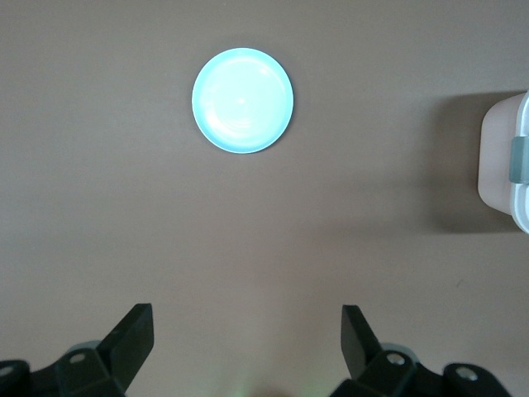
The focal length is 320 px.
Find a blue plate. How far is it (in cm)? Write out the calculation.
Pixel: (242, 100)
Endpoints: (242, 48), (242, 153)
Span in the image = 153 − 48 = 105 px
Actual span ≈ 18.6 cm
Depth = focal length × actual span ÷ span in the image = 320 × 18.6 ÷ 105 = 56.7 cm
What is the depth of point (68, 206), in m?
0.652
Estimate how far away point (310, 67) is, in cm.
57.9
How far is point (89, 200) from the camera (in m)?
0.647
